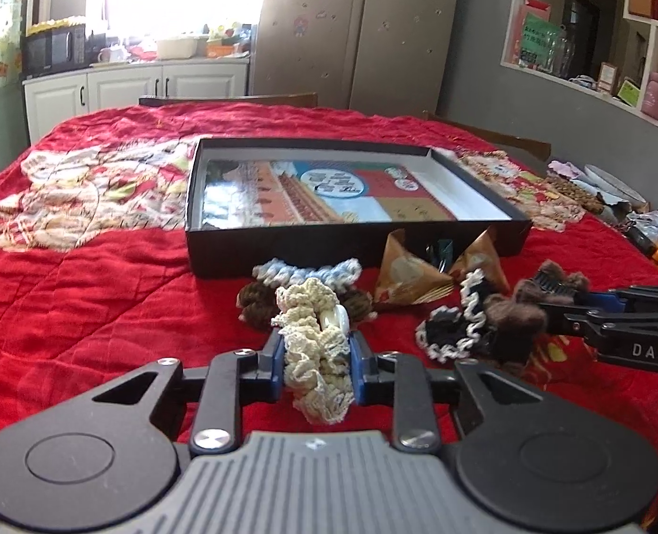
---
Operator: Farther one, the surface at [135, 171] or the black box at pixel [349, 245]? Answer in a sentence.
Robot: Comparing how far the surface at [135, 171] and the black box at pixel [349, 245] are from the camera, the farther is the surface at [135, 171].
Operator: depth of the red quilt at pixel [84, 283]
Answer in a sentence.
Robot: The distance from the camera to the red quilt at pixel [84, 283] is 21.3 cm.
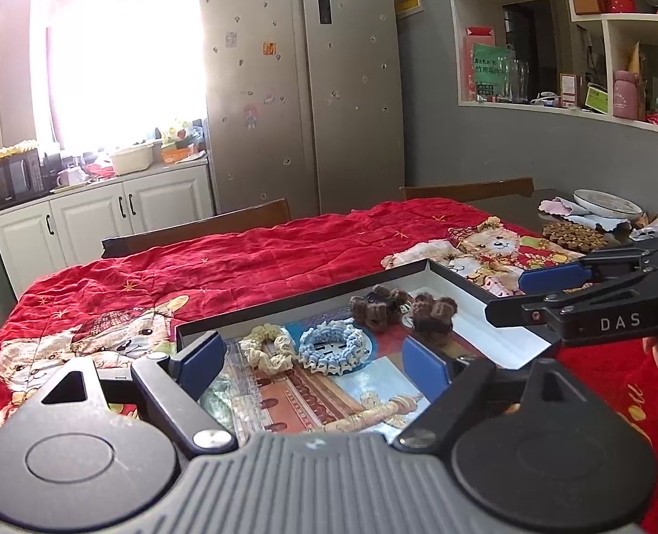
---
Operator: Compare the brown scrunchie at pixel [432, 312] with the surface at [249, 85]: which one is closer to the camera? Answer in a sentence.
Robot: The nearer to the camera, of the brown scrunchie at pixel [432, 312] and the surface at [249, 85], is the brown scrunchie at pixel [432, 312].
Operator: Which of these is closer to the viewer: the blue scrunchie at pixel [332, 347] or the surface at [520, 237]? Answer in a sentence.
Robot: Between the blue scrunchie at pixel [332, 347] and the surface at [520, 237], the one that comes first in depth is the blue scrunchie at pixel [332, 347].
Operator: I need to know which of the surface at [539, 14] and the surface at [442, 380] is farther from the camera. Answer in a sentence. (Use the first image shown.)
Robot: Of the two, the surface at [539, 14] and the surface at [442, 380], the farther is the surface at [539, 14].
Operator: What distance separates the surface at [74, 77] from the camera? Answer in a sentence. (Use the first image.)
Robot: The distance between the camera and the surface at [74, 77] comes out to 131.2 cm.
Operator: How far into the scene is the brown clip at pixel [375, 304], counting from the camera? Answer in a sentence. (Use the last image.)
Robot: From the lens, the brown clip at pixel [375, 304] is about 35.9 cm away.
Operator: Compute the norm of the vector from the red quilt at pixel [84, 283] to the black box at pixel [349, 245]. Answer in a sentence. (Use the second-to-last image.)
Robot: The actual distance between the red quilt at pixel [84, 283] and the black box at pixel [349, 245] is close to 20.1 cm.
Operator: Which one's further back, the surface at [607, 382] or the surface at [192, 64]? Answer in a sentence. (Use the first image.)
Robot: Of the two, the surface at [607, 382] and the surface at [192, 64], the farther is the surface at [192, 64].
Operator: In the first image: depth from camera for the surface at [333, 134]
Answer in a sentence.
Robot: The distance from the camera to the surface at [333, 134] is 57.3 cm.
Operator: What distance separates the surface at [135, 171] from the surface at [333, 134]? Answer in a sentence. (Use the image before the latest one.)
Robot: The straight-line distance between the surface at [135, 171] and the surface at [333, 134] is 33.6 cm.
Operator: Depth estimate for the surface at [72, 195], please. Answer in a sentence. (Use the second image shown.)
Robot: The estimated depth of the surface at [72, 195] from the camera is 143.2 cm.
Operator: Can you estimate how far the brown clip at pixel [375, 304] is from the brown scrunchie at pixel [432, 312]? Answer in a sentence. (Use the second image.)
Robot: The brown scrunchie at pixel [432, 312] and the brown clip at pixel [375, 304] are 6.5 cm apart.
